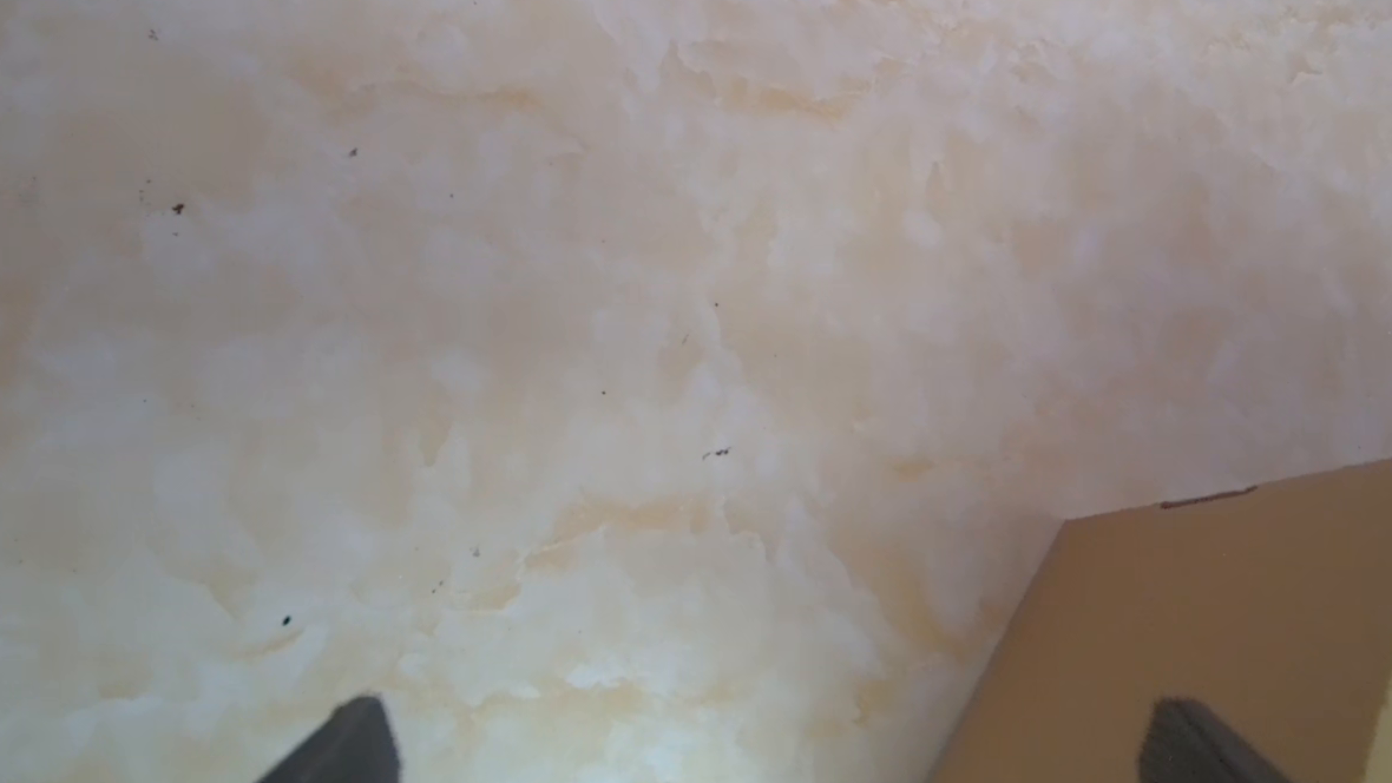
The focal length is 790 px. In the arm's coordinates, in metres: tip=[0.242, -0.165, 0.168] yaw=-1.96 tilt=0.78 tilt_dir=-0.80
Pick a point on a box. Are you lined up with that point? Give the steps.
Box: pixel (1380, 610)
Where the gripper would land if lowered straight down: (572, 591)
Offset right in the picture ~ 0.150 m
Offset up in the picture ~ 0.003 m
Picture right, in the arm's axes = (cos(yaw), sin(yaw)) = (cos(-1.96), sin(-1.96)) = (-0.379, -0.925)
Picture up, in the arm's axes = (-sin(yaw), cos(yaw)) = (0.925, -0.379)
Move = offset right * picture right + offset up * picture up = 0.150 * (-0.379, -0.925) + 0.003 * (0.925, -0.379) = (-0.054, -0.140) m
New position = tip + move = (0.242, -0.165) + (-0.054, -0.140) = (0.188, -0.305) m
Distance to move = sqrt((-0.054)**2 + (-0.140)**2) = 0.150 m
Lined up (within 0.02 m)? 0.150 >= 0.02, so no
